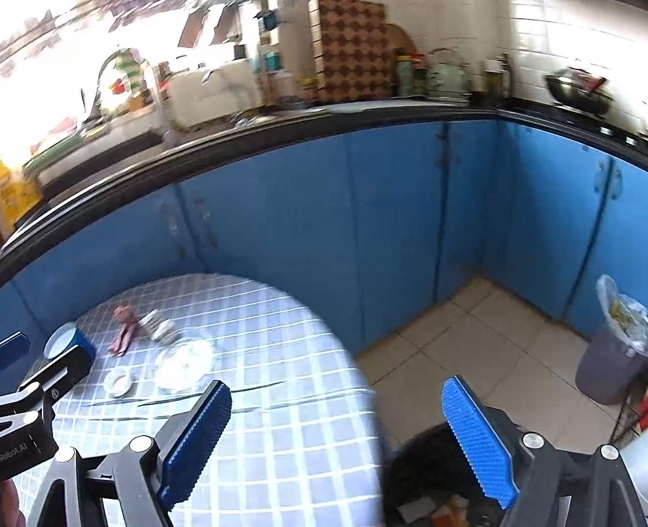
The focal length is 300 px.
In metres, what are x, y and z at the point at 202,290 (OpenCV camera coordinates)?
(-0.187, 0.037, 0.436)

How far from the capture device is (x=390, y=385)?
91.8 centimetres

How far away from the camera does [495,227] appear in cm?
114.2

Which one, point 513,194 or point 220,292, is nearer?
point 220,292

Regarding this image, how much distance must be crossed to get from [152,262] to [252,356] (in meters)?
0.32

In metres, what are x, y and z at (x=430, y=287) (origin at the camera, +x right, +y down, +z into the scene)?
(0.406, 0.084, 1.098)

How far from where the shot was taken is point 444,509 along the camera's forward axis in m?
0.34

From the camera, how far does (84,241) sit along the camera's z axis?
40.6 cm

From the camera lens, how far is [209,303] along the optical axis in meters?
0.41

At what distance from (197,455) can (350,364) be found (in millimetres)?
235

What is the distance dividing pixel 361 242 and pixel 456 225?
0.46 metres

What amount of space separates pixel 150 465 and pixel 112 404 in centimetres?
31.9

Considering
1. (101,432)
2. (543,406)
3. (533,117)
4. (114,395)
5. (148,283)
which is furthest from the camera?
(533,117)

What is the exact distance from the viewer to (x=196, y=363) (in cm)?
31.6

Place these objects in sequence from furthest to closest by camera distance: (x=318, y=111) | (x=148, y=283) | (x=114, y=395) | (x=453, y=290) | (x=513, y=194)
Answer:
(x=453, y=290) → (x=513, y=194) → (x=318, y=111) → (x=148, y=283) → (x=114, y=395)

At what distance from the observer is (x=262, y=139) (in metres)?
0.54

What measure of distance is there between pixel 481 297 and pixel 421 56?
3.909 feet

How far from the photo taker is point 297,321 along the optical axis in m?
0.35

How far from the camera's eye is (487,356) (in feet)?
3.10

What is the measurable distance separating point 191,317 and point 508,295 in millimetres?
1308

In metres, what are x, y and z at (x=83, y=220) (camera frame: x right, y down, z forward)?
(-0.411, -0.087, 0.393)

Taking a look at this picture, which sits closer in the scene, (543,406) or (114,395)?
(114,395)

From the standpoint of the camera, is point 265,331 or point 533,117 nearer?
point 265,331
